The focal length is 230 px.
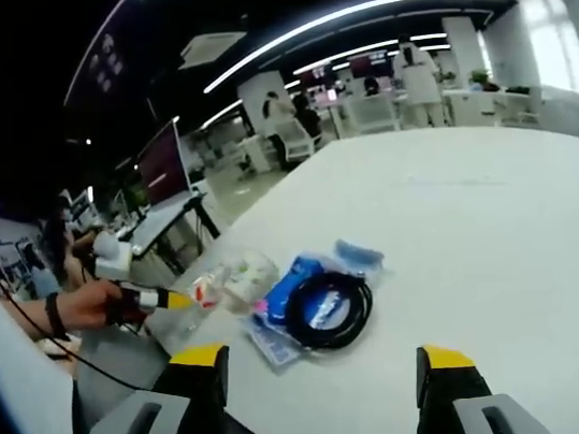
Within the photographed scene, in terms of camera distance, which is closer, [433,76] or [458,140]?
[458,140]

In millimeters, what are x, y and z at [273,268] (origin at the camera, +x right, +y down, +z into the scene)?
(-28, 87, 382)

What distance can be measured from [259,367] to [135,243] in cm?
53.4

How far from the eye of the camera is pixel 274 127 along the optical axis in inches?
118.87

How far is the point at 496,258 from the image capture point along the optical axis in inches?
8.69

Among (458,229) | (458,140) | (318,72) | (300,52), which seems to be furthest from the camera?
(300,52)

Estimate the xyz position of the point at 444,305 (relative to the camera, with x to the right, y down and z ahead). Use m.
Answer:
(0.186, 0.104, 0.214)

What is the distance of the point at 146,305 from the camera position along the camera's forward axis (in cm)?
29.1

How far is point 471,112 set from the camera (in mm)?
2055

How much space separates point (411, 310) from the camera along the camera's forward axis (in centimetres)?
23.1

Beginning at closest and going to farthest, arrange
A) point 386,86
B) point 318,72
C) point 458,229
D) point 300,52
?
1. point 458,229
2. point 386,86
3. point 318,72
4. point 300,52

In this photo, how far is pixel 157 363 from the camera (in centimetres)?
32.2

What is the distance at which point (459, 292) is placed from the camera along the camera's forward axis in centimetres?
21.6

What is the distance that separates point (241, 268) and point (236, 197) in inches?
128.16

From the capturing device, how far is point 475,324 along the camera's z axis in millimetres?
170

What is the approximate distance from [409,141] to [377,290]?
73.0cm

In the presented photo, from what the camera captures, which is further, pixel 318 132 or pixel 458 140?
pixel 318 132

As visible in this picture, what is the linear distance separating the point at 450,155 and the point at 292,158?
261.2cm

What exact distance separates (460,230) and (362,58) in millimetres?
3489

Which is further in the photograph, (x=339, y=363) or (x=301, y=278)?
(x=301, y=278)

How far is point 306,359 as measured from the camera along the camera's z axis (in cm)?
23.8

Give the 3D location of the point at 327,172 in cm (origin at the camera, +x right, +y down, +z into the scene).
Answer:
(12.8, -15.7, 77.6)

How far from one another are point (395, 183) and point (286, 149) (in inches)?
105.79
